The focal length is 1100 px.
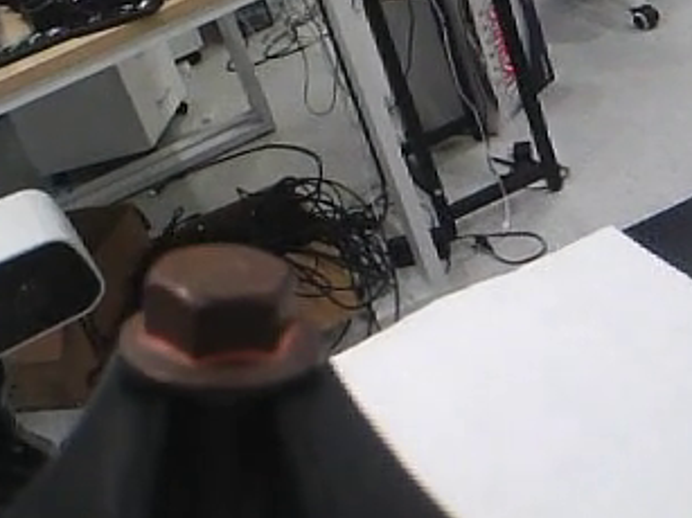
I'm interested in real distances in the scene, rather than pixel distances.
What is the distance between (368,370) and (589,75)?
2.08m

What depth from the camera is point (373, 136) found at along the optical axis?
2024 millimetres

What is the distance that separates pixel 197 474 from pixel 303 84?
124.86 inches

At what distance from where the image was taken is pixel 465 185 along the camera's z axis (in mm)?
2420

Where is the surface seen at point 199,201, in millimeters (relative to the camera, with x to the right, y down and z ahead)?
(-373, -144, 2810)

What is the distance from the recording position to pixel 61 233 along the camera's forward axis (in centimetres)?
22.9

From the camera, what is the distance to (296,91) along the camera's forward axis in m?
3.20

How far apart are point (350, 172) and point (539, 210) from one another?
0.55 meters

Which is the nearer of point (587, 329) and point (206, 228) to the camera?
point (587, 329)

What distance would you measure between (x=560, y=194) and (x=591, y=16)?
882 mm

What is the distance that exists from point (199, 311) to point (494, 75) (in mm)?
2499

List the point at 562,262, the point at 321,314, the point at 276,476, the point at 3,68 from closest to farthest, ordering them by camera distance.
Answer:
the point at 276,476
the point at 562,262
the point at 3,68
the point at 321,314

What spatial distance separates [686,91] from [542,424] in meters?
1.98

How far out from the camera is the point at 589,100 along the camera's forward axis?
260.3 cm

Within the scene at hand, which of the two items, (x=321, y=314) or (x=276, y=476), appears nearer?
(x=276, y=476)

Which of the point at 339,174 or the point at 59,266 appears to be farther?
the point at 339,174

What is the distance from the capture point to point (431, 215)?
2.28 metres

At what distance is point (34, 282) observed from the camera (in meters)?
0.23

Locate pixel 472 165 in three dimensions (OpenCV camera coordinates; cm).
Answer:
(27.8, -20.8, 248.4)

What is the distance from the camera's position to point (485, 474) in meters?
0.65

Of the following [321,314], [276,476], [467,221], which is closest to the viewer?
[276,476]

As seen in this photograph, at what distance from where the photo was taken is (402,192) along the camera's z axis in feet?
6.72

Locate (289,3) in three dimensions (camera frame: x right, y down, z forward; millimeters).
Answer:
(-176, -820, 3496)
